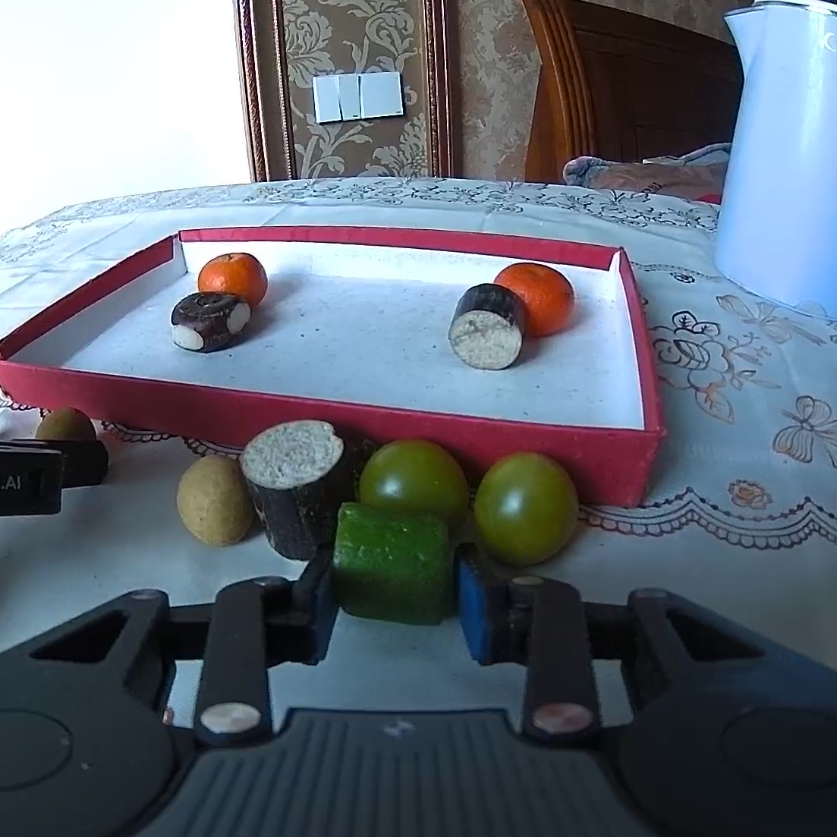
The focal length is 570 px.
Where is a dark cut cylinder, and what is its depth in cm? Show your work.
Pixel: (487, 329)
Edges: (478, 368), (497, 284)
Apparent size = sqrt((497 - 478)^2 + (368 - 284)^2) = 86 px
Real size: about 4.0 cm
Depth = focal length * real size / apparent size = 570 * 4.0 / 86 = 26.5 cm
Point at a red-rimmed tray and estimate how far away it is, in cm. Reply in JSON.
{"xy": [344, 343], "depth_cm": 29.2}
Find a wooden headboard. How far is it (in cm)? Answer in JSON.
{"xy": [630, 86], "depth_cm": 111.3}
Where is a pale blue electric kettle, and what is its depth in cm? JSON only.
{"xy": [812, 223], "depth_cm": 29.7}
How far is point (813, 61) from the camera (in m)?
0.242
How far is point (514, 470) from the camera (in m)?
0.164
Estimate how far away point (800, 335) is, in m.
0.287
